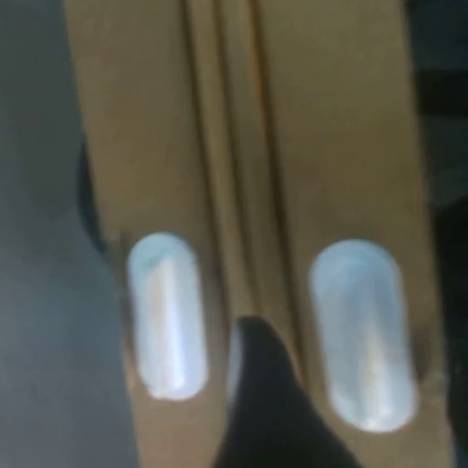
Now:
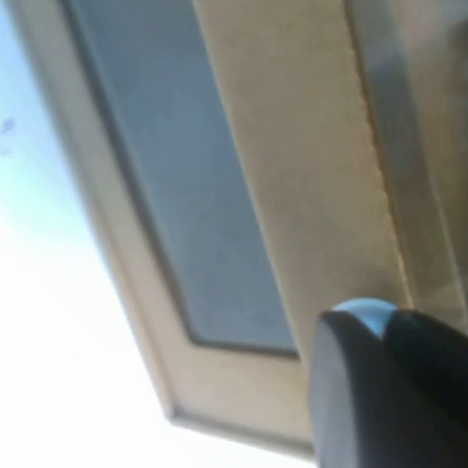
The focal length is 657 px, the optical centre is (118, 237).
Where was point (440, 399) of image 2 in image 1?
on the gripper
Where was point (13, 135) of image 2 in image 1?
out of view
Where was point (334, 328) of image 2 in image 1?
on the gripper
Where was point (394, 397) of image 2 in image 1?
on the gripper
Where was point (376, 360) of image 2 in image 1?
on the gripper
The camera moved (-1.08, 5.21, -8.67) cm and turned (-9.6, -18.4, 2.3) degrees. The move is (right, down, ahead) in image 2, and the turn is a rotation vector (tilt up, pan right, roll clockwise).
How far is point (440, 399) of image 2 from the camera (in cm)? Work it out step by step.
Same point in image 1: it moves with the camera, so can't triangulate
Estimated depth ≈ 8.6 cm
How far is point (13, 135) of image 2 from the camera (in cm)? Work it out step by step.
Same point in image 1: out of view, so can't triangulate
Estimated depth ≈ 29.9 cm
